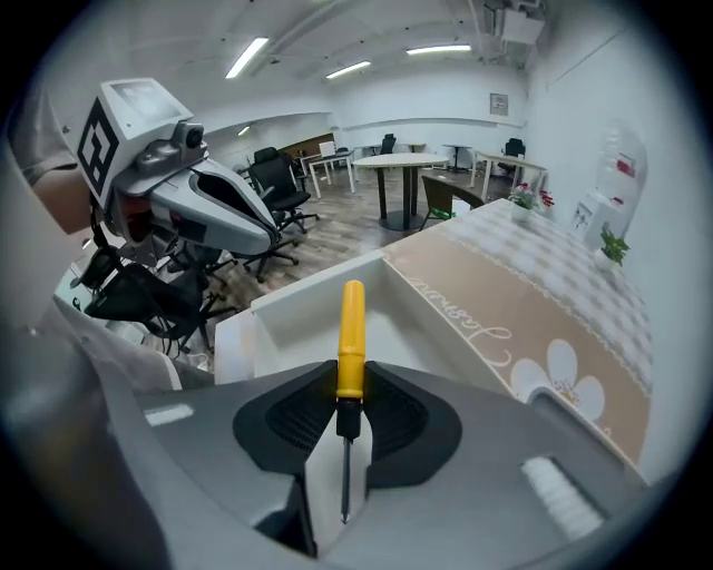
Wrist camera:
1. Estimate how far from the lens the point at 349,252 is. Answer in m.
1.71
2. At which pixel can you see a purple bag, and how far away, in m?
not in view
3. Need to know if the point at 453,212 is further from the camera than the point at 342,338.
yes
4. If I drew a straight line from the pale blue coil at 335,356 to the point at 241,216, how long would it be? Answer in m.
not in this picture
